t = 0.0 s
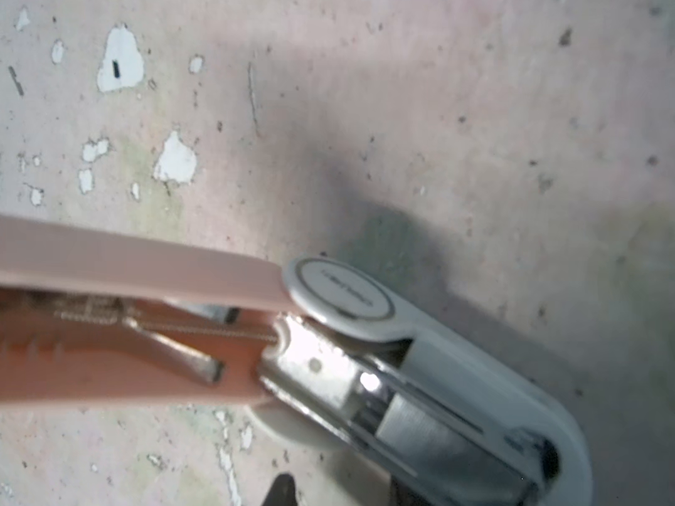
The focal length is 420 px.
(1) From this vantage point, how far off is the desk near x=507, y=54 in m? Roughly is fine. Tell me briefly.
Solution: Estimated at 0.08 meters.
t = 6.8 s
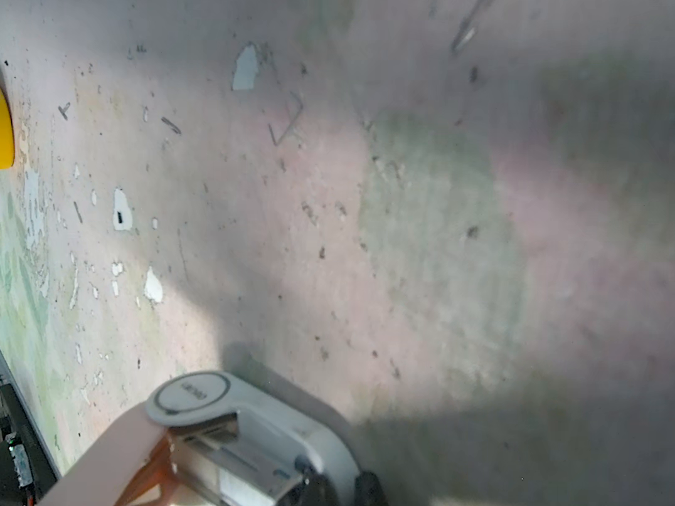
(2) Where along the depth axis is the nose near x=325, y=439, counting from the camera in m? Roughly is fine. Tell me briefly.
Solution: The depth is 0.10 meters.
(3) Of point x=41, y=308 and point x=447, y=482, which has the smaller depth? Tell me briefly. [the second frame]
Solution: Point x=447, y=482 is closer.
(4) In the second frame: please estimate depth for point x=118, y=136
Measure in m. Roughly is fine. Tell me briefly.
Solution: Estimated at 0.17 meters.
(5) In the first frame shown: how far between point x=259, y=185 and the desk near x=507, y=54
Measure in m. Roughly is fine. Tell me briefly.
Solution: My estimate is 0.06 meters.
